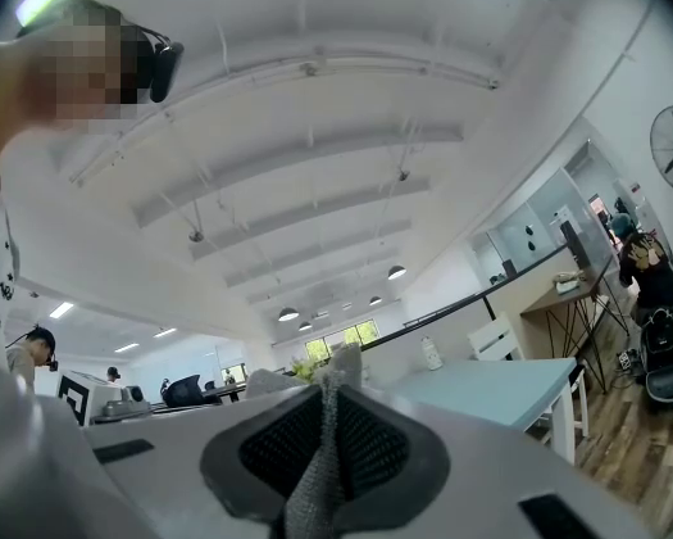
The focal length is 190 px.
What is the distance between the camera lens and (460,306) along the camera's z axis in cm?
117.2

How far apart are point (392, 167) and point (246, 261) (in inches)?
149.02

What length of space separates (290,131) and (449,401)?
9.776 ft

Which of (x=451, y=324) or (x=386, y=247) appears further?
(x=386, y=247)

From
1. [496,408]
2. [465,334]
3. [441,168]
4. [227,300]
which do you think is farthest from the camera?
[227,300]

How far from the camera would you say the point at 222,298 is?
14.024 ft

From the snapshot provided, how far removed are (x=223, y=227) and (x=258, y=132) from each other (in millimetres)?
1873

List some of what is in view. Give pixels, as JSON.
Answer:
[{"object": "grey cloth", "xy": [321, 465]}]

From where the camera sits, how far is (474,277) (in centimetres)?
402.7

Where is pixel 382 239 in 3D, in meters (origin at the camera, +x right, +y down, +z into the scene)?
(1.341, -0.885, 5.548)

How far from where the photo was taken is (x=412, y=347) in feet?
3.484

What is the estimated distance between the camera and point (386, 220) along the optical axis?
5.035m

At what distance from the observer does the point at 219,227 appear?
10.518 ft

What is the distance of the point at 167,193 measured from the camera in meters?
2.095

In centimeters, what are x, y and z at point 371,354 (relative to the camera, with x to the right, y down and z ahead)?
(20.3, 49.2, 104.5)

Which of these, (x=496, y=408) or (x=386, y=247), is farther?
(x=386, y=247)

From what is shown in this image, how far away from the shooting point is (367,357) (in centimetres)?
103.9

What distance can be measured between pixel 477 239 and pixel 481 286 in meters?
1.521
